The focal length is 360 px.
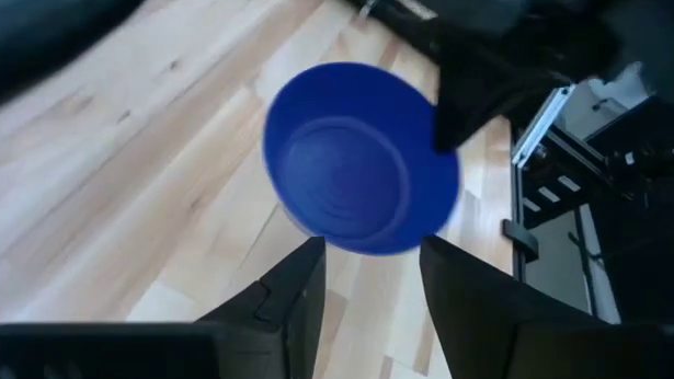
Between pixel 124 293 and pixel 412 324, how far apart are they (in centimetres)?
22.7

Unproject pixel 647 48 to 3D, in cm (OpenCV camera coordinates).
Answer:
(13.0, -5.9, 14.4)

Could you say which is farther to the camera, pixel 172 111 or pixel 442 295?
pixel 172 111

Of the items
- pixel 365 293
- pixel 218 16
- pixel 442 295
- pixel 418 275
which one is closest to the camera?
pixel 442 295

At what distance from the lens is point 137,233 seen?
24.6 cm

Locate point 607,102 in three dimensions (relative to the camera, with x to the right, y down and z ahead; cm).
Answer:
(254.3, -81.9, 324.7)

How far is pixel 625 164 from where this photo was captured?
25.08 inches

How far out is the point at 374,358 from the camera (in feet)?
0.920

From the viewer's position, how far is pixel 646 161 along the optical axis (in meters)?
0.611

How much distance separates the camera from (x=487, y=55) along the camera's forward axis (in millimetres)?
187

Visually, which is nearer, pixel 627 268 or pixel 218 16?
pixel 218 16

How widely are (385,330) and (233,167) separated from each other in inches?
7.50

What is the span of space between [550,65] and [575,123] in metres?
3.857

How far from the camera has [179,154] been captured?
0.291 m

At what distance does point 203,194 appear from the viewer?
0.930 feet

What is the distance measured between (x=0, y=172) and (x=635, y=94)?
422.1 centimetres

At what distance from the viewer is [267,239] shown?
29.0 centimetres

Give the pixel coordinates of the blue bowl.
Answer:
(358, 156)
